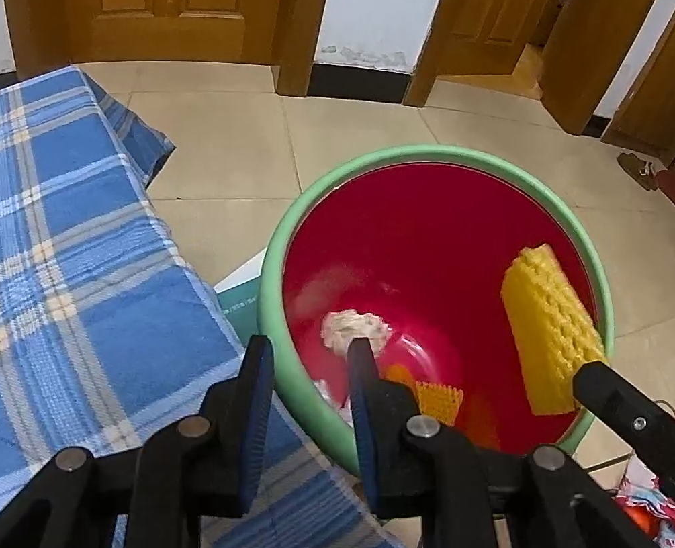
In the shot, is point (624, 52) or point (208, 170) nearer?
point (208, 170)

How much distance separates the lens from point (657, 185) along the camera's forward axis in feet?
5.256

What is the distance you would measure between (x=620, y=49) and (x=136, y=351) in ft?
6.512

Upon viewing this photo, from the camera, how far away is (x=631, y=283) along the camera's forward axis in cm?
113.3

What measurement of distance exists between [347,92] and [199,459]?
1.383 meters

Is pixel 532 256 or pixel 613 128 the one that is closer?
pixel 532 256

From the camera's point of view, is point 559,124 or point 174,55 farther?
point 559,124

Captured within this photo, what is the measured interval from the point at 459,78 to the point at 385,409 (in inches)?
73.99

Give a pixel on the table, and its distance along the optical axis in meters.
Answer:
(19, 269), 0.161 meters

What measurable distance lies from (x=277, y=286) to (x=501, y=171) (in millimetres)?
196

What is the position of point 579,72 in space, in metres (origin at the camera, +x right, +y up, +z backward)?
(1.139, 0.903, -1.506)

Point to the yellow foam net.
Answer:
(553, 330)

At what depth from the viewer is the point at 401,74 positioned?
127.1 cm

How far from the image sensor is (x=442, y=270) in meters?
0.397

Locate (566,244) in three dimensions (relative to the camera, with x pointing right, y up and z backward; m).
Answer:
(0.177, 0.020, -0.284)

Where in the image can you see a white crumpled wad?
[354, 330]

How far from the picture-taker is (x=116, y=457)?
0.070 m

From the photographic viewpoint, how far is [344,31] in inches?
43.58

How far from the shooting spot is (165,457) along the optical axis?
0.223ft

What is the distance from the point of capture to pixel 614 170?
156.4cm

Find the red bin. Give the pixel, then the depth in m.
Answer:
(274,269), 0.224 m
